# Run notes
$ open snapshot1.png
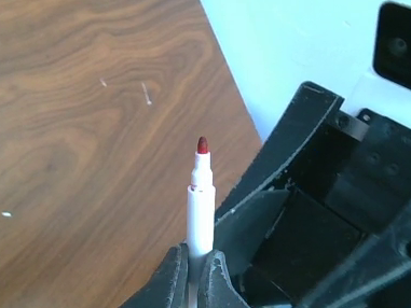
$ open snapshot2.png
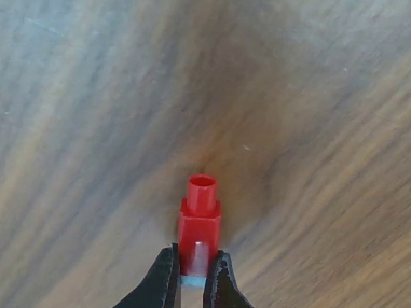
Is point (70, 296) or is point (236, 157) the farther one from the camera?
point (70, 296)
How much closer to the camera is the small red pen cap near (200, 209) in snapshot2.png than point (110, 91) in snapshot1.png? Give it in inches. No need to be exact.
11 in
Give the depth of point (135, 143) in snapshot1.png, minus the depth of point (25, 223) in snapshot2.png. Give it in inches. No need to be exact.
11 in
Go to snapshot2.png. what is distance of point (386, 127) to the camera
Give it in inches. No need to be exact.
approx. 5 in
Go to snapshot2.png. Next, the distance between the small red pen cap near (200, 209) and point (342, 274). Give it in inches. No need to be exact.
approx. 3 in
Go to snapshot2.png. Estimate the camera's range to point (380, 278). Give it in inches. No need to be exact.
approx. 6 in
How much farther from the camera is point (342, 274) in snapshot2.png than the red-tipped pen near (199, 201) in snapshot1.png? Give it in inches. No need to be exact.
1 in
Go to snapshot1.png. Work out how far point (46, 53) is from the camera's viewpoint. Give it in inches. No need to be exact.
approx. 14 in
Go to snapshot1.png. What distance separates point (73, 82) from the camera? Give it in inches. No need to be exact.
approx. 15 in
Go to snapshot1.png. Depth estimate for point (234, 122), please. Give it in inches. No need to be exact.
approx. 25 in
